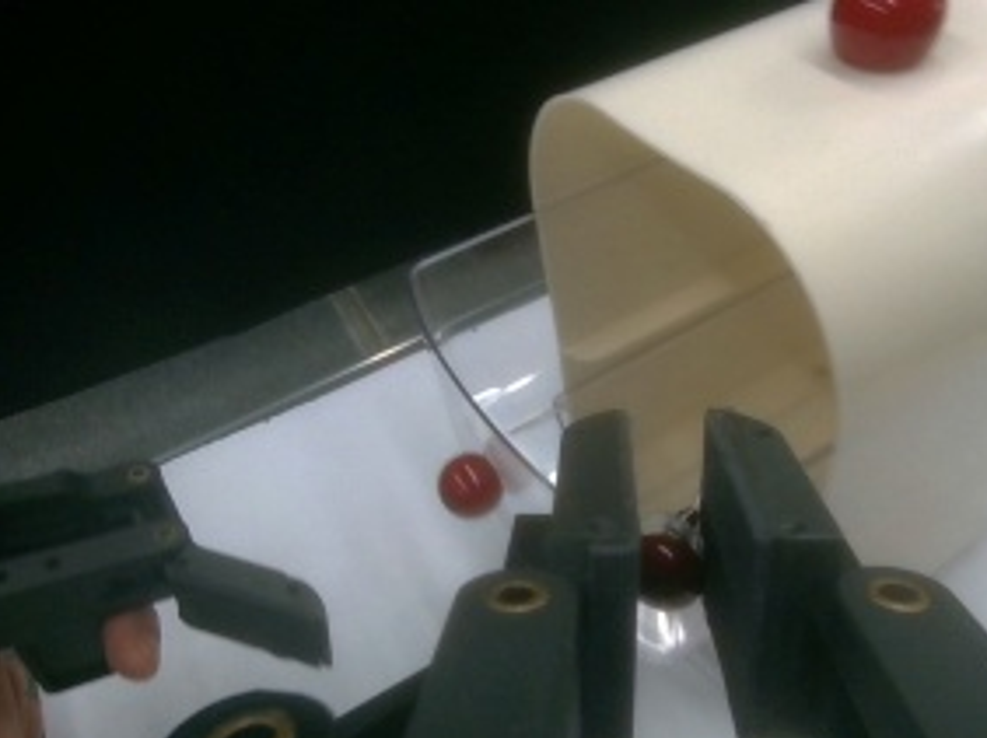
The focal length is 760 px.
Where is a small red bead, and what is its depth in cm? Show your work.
Location: (470, 487)
Edge pixels: (439, 486), (502, 486)
Span in the image = 502 − 439 = 63 px
Physical span ≈ 1.6 cm
Depth = focal length × physical span ÷ span in the image = 760 × 1.6 ÷ 63 = 19.3 cm
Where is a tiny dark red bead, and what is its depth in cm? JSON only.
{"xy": [673, 578], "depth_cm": 9.3}
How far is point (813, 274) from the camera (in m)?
0.146
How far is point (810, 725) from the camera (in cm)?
7.9
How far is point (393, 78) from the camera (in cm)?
116.2
